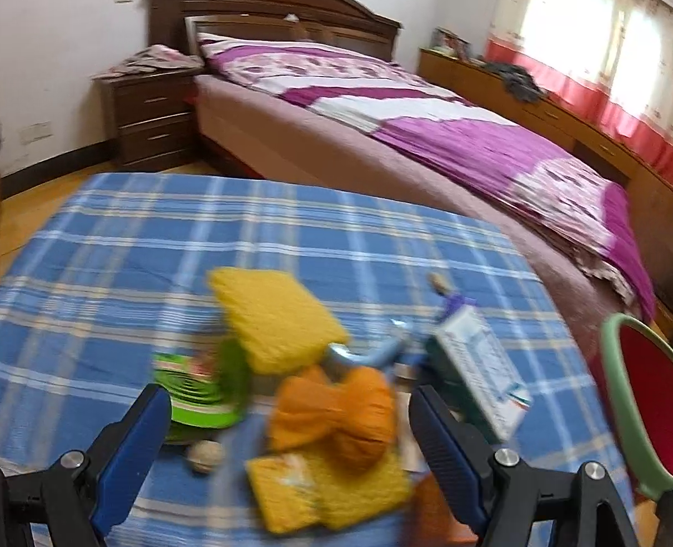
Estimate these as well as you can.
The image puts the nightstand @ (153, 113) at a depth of 129.4 cm.
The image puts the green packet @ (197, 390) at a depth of 17.8 cm.
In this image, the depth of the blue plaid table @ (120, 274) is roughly 23.7 cm.
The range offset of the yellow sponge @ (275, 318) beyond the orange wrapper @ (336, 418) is 3.8 cm.
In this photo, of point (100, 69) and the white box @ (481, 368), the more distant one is point (100, 69).
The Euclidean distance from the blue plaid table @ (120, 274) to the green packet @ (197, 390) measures 13.2 cm.
